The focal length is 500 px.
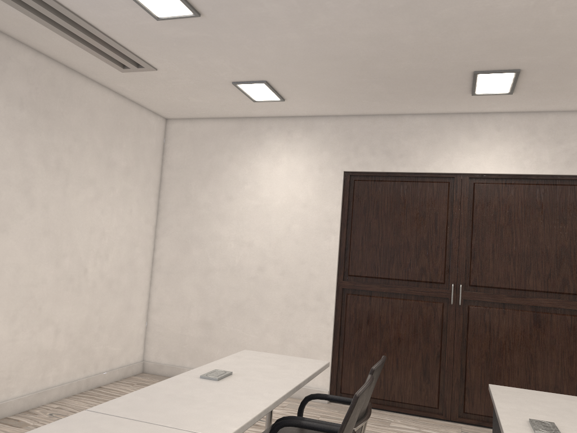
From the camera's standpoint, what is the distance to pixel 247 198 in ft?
18.0

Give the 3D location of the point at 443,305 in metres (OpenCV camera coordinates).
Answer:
(1.49, 0.85, 4.79)

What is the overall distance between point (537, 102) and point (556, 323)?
1971 mm

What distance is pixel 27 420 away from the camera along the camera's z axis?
3881 mm

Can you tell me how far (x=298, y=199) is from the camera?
17.4ft

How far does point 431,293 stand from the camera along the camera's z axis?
481 centimetres

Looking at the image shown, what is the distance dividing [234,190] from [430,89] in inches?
92.0

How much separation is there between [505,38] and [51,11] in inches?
118

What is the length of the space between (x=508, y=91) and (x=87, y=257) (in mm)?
4045

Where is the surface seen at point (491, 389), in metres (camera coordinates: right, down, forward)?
(1.09, 0.93, 2.69)

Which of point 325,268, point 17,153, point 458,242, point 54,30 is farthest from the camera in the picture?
point 325,268

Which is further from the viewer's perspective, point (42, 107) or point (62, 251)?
point (62, 251)

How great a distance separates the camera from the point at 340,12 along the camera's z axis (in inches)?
121

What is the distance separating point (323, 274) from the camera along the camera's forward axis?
512cm

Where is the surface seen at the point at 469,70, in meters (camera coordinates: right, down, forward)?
(1.38, -1.12, 3.81)

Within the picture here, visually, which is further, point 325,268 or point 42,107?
point 325,268

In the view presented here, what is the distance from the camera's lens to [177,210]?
226 inches

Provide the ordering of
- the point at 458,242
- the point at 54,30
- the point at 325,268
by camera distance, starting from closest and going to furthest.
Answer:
the point at 54,30
the point at 458,242
the point at 325,268

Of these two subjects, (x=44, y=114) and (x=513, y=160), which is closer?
(x=44, y=114)

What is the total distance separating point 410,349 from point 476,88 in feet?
8.13

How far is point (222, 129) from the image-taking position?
18.6 feet

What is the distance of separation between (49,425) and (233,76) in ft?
10.7

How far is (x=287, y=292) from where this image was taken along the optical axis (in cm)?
523
